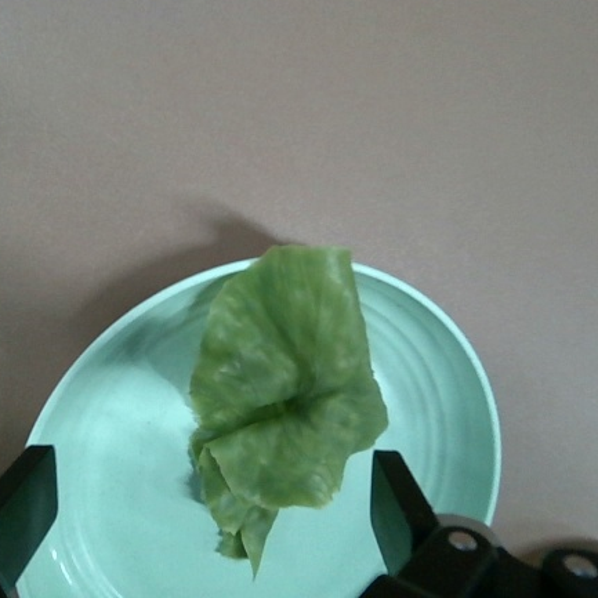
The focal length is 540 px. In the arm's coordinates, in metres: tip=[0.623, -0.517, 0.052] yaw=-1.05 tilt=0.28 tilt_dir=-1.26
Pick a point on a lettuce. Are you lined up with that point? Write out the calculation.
Lettuce: at (282, 387)
Going straight down, the gripper lands at: (190, 416)
Offset right in the picture ≈ 0.033 m
Offset up in the picture ≈ 0.015 m
Picture right, in the arm's axes = (cos(yaw), sin(yaw)) = (cos(-1.05), sin(-1.05)) = (0.498, -0.867)
Picture up, in the arm's axes = (-sin(yaw), cos(yaw)) = (0.867, 0.498)
Move = offset right × picture right + offset up × picture up = 0.033 × (0.498, -0.867) + 0.015 × (0.867, 0.498) = (0.029, -0.021) m
Target = tip + move = (0.623, -0.517) + (0.029, -0.021) = (0.652, -0.538) m
Length of the move = √(0.029² + (-0.021)²) = 0.036 m
Lined up (within 0.02 m)? 0.036 ≥ 0.02, so no
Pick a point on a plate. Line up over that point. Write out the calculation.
Plate: at (131, 535)
Going straight down, the gripper lands at: (190, 416)
Offset right in the picture ≈ -0.025 m
Offset up in the picture ≈ -0.046 m
Picture right, in the arm's axes = (cos(yaw), sin(yaw)) = (cos(-1.05), sin(-1.05)) = (0.498, -0.867)
Picture up, in the arm's axes = (-sin(yaw), cos(yaw)) = (0.867, 0.498)
Move = offset right × picture right + offset up × picture up = -0.025 × (0.498, -0.867) + (-0.046) × (0.867, 0.498) = (-0.052, -0.001) m
Target = tip + move = (0.623, -0.517) + (-0.052, -0.001) = (0.571, -0.518) m
Length of the move = √((-0.052)² + (-0.001)²) = 0.052 m
Lined up before the move (within 0.02 m)? 0.052 ≥ 0.02, so no
